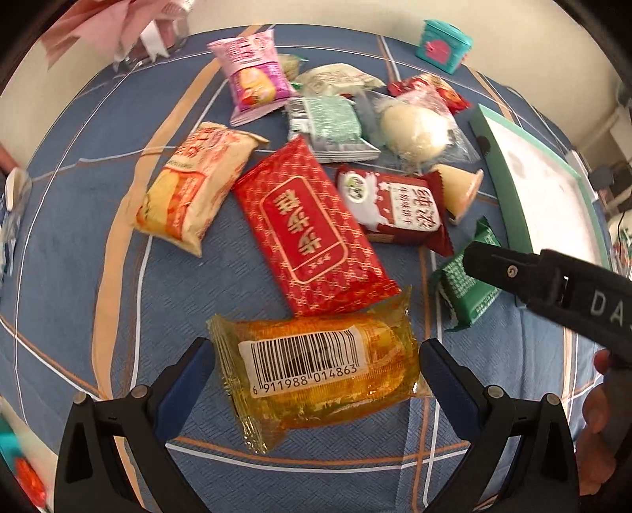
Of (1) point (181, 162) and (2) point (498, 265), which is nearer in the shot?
(2) point (498, 265)

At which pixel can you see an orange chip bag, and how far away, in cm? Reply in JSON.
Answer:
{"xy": [189, 189], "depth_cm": 11.5}

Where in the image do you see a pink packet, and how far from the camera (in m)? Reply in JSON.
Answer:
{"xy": [252, 75], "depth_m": 0.147}

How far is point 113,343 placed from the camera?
11.8 centimetres

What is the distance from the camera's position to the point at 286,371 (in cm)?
9.5

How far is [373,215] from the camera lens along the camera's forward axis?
13.2cm

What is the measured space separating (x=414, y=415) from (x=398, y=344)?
0.06 meters

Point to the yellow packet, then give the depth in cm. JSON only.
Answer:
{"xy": [316, 374], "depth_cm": 9.5}

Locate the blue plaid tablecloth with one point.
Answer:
(79,257)

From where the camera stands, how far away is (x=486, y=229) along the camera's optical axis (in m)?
0.13

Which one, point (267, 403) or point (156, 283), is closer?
point (267, 403)

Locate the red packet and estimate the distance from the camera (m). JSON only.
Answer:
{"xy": [311, 233], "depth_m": 0.128}

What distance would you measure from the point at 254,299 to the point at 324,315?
0.04 m

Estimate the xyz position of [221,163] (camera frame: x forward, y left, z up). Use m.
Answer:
(0.127, 0.055, 0.065)

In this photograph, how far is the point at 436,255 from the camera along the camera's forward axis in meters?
0.15

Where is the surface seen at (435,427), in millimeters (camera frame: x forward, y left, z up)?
(121, -80, -102)

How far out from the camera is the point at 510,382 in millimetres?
131

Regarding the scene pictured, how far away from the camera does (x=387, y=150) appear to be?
0.532 ft

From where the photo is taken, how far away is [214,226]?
14.7 cm

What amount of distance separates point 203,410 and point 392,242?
0.516 ft

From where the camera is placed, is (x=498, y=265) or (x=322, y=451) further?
(x=322, y=451)

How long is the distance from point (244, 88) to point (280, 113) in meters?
0.04
